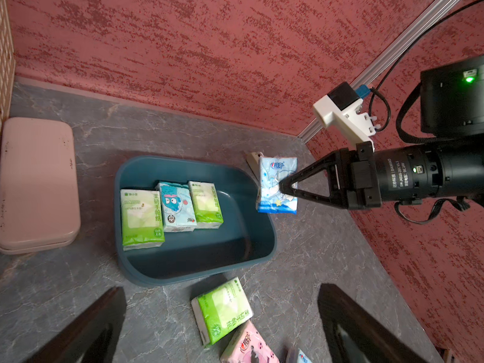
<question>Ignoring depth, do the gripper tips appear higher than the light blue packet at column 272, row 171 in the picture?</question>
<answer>no</answer>
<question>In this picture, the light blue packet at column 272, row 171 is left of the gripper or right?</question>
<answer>right</answer>
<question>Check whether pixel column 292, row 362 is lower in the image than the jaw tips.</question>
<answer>yes</answer>
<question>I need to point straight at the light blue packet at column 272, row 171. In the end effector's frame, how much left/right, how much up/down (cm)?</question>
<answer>right 6.9 centimeters, then down 2.9 centimeters</answer>
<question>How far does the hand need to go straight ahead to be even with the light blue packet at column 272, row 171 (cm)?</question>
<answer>~19.3 centimeters</answer>
